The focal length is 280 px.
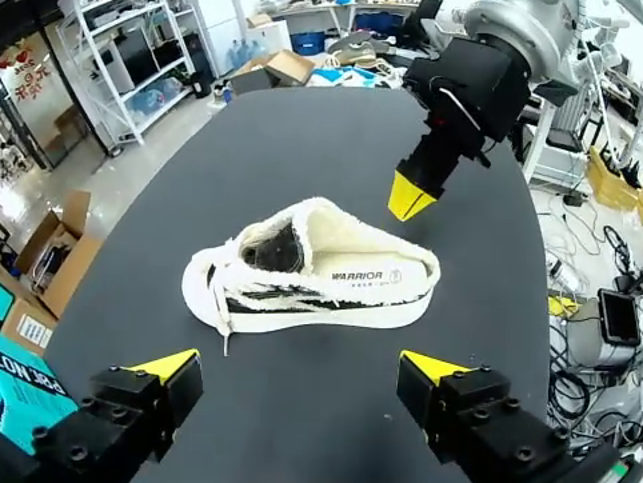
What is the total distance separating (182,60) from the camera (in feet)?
8.336

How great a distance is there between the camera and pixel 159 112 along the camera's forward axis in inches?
100.35

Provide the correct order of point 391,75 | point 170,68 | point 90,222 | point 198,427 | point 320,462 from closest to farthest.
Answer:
1. point 320,462
2. point 198,427
3. point 391,75
4. point 90,222
5. point 170,68

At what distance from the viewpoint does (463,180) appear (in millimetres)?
377

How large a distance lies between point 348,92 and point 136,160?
2479 mm

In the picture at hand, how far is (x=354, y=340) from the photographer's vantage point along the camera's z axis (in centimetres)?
26.0

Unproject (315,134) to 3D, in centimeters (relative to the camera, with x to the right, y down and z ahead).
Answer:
(-0.9, -19.9, 49.6)

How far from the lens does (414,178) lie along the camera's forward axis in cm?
22.4

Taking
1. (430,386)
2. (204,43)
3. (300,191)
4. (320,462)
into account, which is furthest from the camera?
(204,43)

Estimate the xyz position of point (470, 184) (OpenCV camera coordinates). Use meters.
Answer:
(0.221, -0.086, 0.371)

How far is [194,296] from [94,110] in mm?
3339

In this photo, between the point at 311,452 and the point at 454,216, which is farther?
the point at 454,216

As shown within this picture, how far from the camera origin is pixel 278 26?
272.6 cm

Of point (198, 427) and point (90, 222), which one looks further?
point (90, 222)

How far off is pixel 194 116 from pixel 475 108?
3.032m

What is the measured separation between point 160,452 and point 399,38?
4.137 meters

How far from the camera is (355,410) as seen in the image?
0.714 feet

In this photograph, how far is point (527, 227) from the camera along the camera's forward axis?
12.30 inches

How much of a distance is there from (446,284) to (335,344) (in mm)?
135

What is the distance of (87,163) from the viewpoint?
2.574 m

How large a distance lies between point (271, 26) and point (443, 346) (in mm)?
3802

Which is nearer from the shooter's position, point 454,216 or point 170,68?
point 454,216

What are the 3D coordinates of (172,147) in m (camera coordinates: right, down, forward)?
(-1.322, -0.871, 2.195)
